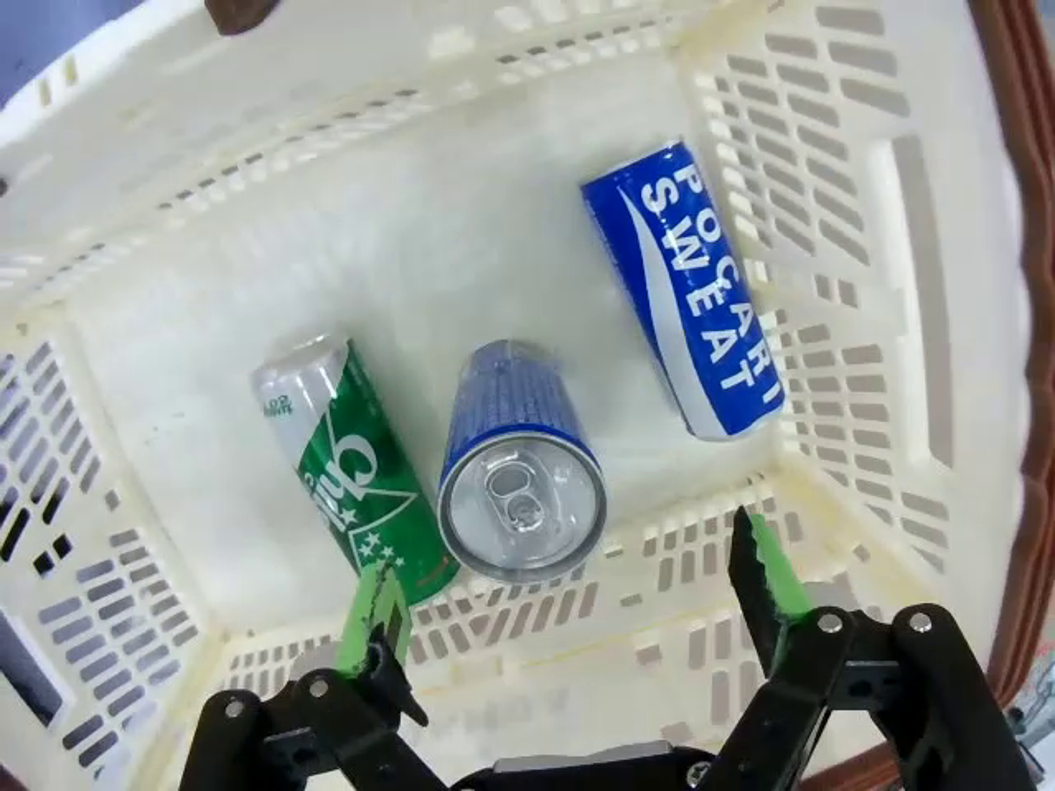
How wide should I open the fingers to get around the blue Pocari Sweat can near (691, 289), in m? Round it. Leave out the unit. 0.05
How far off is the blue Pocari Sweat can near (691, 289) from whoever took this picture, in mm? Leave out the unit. 239
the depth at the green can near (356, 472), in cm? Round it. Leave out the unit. 26
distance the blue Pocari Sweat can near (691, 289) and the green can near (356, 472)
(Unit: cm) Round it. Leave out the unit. 17
